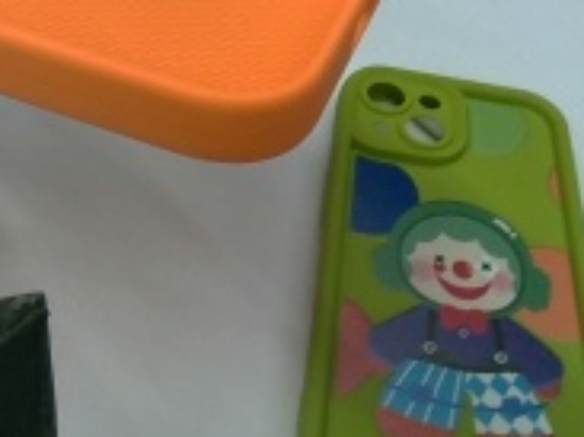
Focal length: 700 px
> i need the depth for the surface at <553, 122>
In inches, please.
The surface at <553, 122> sits about 8.8 in away.
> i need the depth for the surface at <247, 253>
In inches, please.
The surface at <247, 253> sits about 7.6 in away.
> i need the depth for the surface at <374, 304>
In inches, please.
The surface at <374, 304> sits about 6.9 in away.
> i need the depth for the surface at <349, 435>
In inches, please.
The surface at <349, 435> sits about 6.0 in away.
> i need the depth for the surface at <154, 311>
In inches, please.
The surface at <154, 311> sits about 7.1 in away.
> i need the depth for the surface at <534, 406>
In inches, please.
The surface at <534, 406> sits about 6.3 in away.
